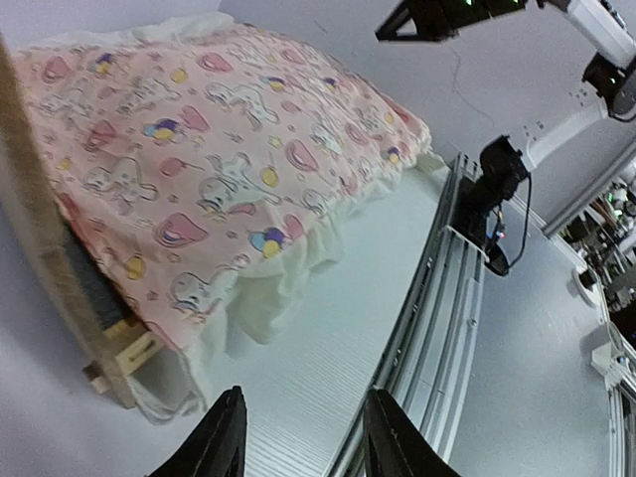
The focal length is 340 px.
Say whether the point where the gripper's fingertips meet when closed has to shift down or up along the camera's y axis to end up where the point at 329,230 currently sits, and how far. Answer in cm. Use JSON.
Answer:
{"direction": "up", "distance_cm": 5.5}

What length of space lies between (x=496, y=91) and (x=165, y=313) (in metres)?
0.742

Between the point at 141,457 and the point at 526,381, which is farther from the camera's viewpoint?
the point at 526,381

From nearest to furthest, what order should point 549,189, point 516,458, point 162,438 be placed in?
point 162,438, point 516,458, point 549,189

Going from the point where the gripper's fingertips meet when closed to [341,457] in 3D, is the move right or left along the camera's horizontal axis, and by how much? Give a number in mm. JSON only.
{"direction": "right", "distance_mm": 31}

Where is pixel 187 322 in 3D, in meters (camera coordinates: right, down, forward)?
(-0.072, 0.053, 0.188)

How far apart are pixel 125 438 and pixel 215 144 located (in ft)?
0.811

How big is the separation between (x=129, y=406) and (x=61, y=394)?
0.063 meters

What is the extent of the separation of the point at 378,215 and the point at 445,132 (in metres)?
0.372

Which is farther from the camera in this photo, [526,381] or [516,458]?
[526,381]

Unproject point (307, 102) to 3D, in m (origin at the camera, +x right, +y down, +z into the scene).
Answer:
(-0.001, -0.128, 0.317)

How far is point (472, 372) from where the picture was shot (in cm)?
36.9

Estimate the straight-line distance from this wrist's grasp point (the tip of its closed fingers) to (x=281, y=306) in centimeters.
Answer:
15.2

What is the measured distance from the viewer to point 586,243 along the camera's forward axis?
2164mm

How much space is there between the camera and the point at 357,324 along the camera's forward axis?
36.6cm

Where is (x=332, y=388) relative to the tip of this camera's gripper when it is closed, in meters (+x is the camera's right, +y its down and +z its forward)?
(0.024, 0.099, 0.215)

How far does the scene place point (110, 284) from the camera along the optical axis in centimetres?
20.6

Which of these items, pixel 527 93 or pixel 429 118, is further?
pixel 429 118

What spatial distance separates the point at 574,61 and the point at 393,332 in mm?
665

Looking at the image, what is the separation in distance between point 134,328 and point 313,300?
21.3cm

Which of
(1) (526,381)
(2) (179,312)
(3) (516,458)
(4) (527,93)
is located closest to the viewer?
(2) (179,312)

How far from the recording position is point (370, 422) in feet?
0.302

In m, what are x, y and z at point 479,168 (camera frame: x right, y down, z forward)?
(0.416, -0.157, 0.743)

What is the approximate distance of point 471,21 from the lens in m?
0.332

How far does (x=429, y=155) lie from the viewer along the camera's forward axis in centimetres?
62.9

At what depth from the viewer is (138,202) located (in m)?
0.219

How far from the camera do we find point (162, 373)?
0.257m
